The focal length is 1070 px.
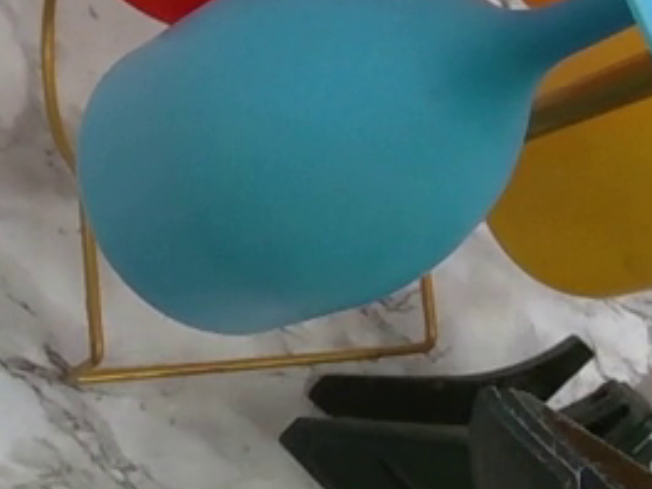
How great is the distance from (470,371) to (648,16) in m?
0.406

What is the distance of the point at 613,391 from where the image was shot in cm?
37.0

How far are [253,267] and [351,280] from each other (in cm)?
2.1

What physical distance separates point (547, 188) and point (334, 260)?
0.314 feet

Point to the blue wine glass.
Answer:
(300,144)

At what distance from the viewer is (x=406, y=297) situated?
1.685 ft

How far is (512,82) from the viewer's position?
20.0 cm

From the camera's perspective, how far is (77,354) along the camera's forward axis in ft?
1.421

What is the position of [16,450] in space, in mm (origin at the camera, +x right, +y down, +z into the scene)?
(-124, 82, 416)

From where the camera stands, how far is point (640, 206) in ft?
0.917

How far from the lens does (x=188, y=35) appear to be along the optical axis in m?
0.229

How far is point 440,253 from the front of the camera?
0.226 meters

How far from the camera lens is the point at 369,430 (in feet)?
1.253

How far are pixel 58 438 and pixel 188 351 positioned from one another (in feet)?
0.220

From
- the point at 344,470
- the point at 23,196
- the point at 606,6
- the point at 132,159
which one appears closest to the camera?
the point at 606,6

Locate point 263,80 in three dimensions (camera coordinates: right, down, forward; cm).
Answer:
(-1.3, -3.2, 20.9)

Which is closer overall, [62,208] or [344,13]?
[344,13]

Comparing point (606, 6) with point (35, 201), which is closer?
point (606, 6)
